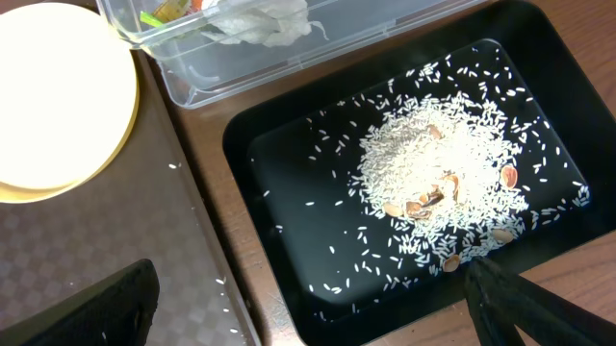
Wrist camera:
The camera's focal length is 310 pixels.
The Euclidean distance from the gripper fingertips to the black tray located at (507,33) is twenty-nine centimetres.
